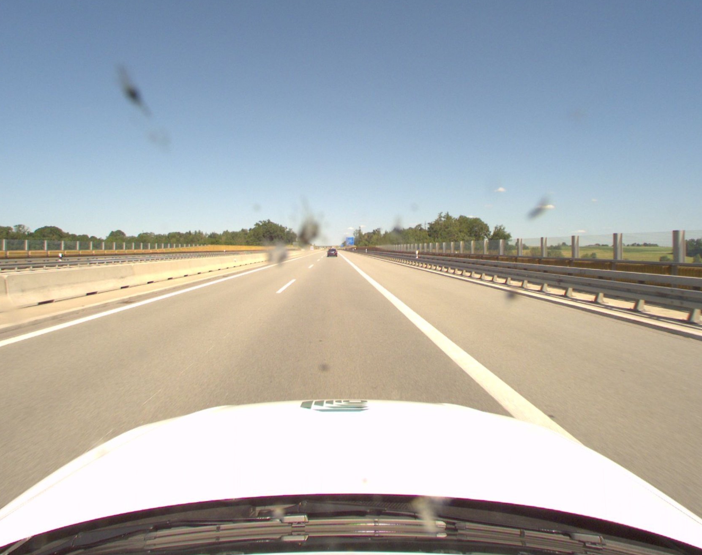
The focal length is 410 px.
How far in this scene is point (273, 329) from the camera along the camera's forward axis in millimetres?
7755

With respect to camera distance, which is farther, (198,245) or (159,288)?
(198,245)

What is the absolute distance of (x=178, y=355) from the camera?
5.84 meters

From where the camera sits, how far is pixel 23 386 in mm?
4533

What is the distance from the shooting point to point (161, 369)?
516 centimetres

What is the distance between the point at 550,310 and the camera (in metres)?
9.81

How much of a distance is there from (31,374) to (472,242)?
71.6 feet

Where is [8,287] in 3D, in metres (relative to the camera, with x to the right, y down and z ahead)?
(-7.95, 0.22, 9.11)

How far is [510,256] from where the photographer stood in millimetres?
18503

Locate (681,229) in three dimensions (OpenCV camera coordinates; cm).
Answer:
(742, -110, 965)

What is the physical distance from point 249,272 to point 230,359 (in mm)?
21819

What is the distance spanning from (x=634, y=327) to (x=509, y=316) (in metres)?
2.12

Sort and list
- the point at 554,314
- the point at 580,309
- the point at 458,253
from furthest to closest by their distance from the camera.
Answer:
the point at 458,253 > the point at 580,309 > the point at 554,314

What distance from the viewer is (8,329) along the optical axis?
24.9ft

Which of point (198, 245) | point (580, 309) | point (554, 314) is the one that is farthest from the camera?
point (198, 245)

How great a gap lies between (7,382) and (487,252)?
20437mm

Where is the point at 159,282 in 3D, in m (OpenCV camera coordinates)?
(-8.04, 0.17, 16.73)

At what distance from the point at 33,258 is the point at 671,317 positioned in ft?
119

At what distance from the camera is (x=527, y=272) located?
45.1 ft

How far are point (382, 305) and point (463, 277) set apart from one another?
29.5ft

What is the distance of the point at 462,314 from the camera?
9281 millimetres

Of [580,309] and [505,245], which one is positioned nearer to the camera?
[580,309]

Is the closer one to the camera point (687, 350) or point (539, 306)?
point (687, 350)
